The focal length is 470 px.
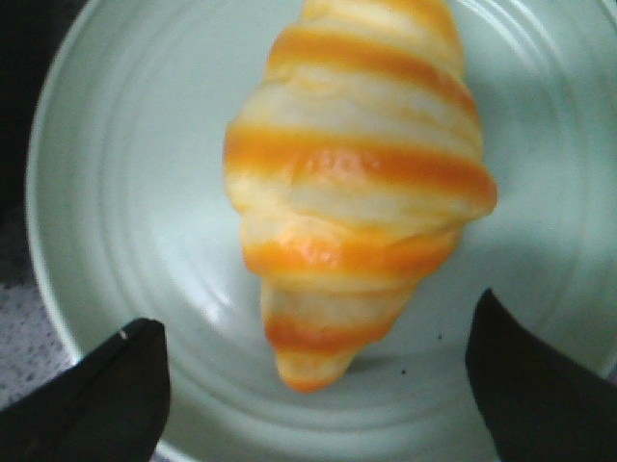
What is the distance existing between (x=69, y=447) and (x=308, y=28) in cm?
11.3

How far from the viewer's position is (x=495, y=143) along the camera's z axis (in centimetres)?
16.7

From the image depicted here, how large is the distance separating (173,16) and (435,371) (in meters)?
0.152

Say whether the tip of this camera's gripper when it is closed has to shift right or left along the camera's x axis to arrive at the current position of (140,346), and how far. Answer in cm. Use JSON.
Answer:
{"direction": "left", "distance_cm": 3.8}

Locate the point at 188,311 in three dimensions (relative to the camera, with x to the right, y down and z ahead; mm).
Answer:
(-41, 32, 167)

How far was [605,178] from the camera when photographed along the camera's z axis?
0.499 ft

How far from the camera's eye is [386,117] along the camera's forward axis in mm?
121

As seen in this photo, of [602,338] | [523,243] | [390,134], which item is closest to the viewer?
[390,134]

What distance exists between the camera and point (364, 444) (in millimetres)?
148

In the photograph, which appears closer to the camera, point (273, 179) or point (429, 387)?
point (273, 179)

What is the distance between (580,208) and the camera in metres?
0.156

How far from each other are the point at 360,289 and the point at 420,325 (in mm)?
43

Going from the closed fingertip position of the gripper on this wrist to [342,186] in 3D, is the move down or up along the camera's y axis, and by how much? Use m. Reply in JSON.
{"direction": "up", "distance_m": 0.041}

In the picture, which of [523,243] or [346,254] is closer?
[346,254]

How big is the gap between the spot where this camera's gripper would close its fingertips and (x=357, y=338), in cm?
2.5

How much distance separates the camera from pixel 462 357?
0.159 metres

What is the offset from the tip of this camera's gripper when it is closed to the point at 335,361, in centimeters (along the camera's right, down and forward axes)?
(0.6, 1.0, 2.6)

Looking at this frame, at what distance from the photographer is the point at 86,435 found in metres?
0.080

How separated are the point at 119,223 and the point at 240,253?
0.044 metres

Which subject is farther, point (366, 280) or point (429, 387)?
point (429, 387)

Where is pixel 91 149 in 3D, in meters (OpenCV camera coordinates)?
(-0.074, -0.024, 0.165)

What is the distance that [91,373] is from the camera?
8.7cm

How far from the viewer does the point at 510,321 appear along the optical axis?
10.4cm

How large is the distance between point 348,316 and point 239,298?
4.8 cm

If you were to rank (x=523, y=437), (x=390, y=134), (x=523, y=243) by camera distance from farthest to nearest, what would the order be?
(x=523, y=243) → (x=390, y=134) → (x=523, y=437)

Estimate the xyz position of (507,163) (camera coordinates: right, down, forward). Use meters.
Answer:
(0.070, -0.020, 0.166)

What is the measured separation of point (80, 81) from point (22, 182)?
0.049 m
